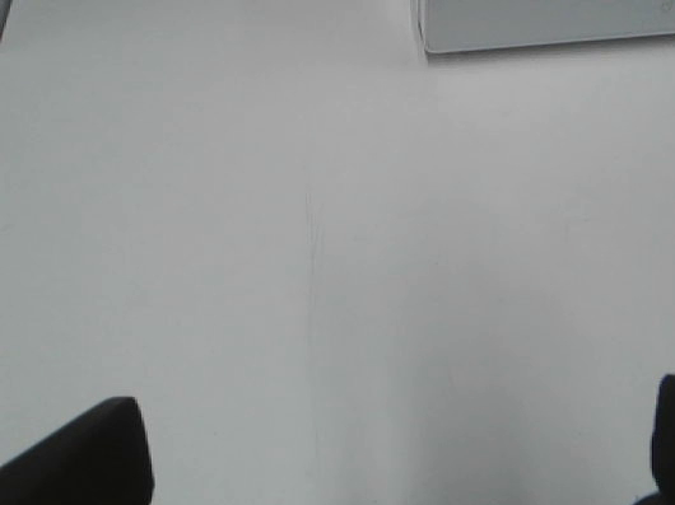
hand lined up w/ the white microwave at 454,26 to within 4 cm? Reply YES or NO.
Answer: NO
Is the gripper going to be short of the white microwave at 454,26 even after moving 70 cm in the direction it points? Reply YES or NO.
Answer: NO
